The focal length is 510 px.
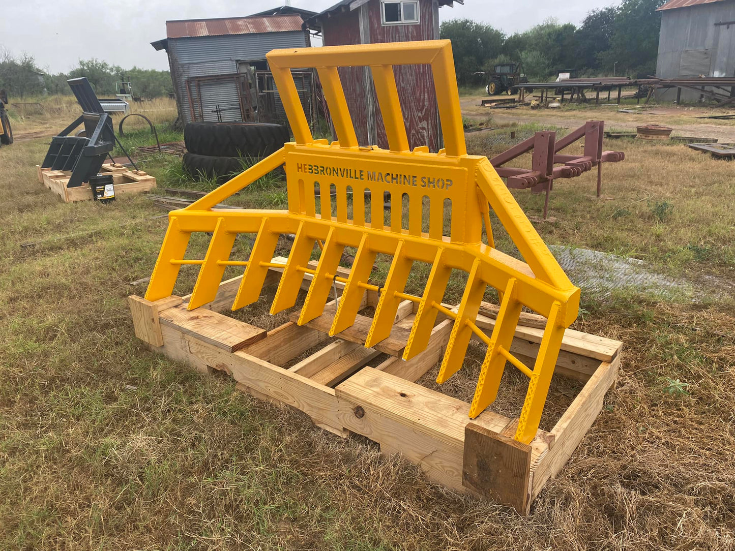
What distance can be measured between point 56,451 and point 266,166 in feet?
6.65

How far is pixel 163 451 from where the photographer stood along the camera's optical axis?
258cm

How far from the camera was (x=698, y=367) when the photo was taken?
10.3 ft

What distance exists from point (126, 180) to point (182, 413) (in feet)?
25.7

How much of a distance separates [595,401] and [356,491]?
1.35 metres

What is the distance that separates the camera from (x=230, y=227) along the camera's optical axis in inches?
140

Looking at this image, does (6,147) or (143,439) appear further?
(6,147)

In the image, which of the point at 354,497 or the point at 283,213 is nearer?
the point at 354,497

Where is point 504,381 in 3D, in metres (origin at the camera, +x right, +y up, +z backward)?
(0.88, -0.68, -3.24)

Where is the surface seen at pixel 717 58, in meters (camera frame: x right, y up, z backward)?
(15.09, 9.38, -21.81)

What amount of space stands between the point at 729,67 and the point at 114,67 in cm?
4407

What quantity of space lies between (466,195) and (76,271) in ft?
14.0

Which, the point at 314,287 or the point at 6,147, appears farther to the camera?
the point at 6,147

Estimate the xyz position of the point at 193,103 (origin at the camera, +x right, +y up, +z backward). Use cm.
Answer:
(-600, 594, -1745)

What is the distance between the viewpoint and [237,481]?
2369 millimetres

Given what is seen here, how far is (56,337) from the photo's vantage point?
3.77 m

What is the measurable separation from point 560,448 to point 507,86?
1215 inches

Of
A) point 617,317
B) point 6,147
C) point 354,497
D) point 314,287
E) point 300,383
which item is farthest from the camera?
point 6,147

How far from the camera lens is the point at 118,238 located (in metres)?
6.11

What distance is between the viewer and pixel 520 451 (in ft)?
6.33

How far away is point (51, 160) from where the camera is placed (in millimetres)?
10039

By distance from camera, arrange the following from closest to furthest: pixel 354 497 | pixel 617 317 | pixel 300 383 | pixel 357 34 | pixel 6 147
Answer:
pixel 354 497 < pixel 300 383 < pixel 617 317 < pixel 357 34 < pixel 6 147

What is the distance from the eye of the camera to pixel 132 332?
3.86 m
